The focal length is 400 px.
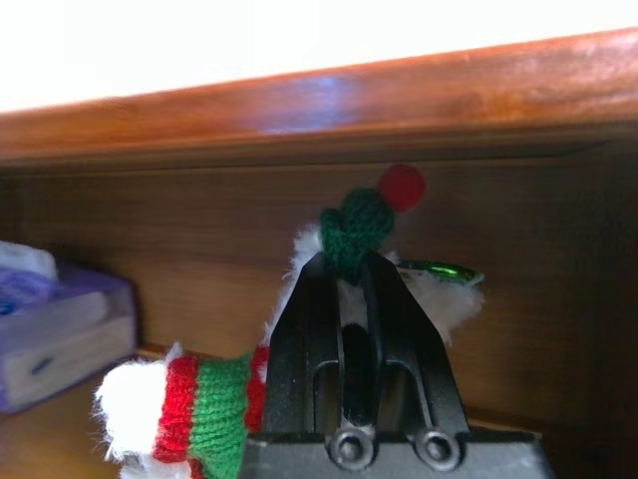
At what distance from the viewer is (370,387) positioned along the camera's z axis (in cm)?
7.5

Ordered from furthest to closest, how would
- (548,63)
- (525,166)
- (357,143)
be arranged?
(525,166), (357,143), (548,63)

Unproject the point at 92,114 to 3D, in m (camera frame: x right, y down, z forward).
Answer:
(-0.059, -0.033, 0.104)

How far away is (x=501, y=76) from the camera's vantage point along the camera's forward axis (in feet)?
0.23

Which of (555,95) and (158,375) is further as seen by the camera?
(158,375)

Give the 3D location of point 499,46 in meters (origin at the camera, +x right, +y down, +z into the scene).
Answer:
(0.034, -0.035, 0.071)

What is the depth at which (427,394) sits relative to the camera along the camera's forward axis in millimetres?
66

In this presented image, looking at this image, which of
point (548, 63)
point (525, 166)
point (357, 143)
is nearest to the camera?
point (548, 63)

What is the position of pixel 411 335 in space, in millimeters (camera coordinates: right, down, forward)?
(19, 18, 75)

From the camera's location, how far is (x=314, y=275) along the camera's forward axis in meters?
0.09

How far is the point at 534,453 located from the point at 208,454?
7.5 cm

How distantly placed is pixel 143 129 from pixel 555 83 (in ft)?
0.30

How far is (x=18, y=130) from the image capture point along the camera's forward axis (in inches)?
4.58

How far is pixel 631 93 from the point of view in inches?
2.66

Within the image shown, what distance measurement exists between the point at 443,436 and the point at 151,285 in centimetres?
29.0

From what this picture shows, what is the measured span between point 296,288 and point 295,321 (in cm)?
1.1

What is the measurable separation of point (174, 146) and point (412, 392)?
80 millimetres

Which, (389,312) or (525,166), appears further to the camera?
(525,166)

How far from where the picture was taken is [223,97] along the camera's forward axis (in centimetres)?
9.0

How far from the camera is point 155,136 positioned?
0.10 metres

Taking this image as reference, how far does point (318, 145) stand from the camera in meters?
0.09
